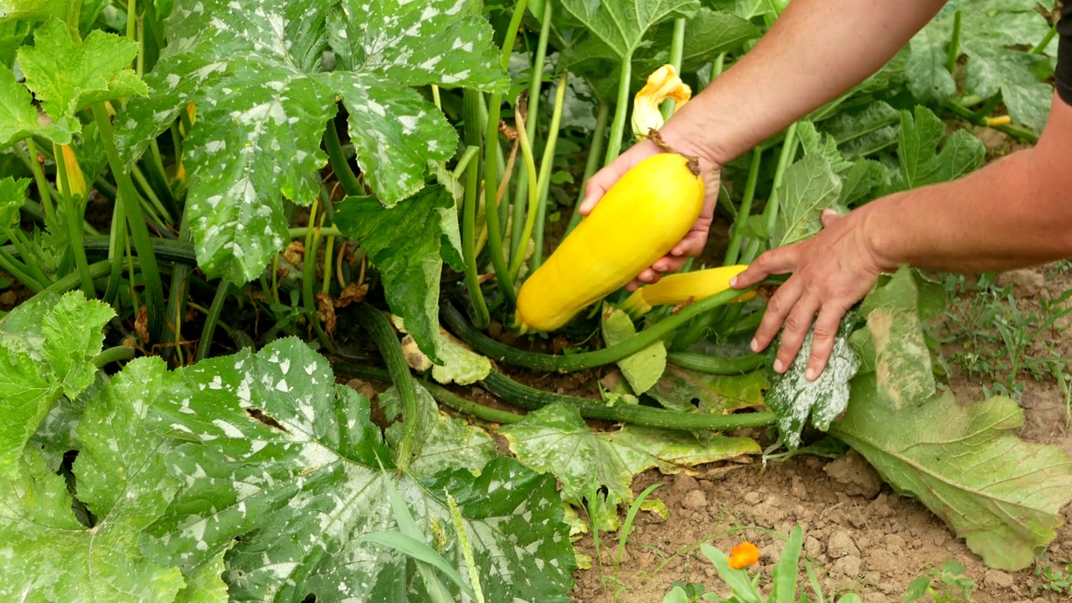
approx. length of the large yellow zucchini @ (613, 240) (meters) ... 0.23
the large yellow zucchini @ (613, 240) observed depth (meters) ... 1.43
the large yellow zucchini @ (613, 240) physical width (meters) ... 0.07
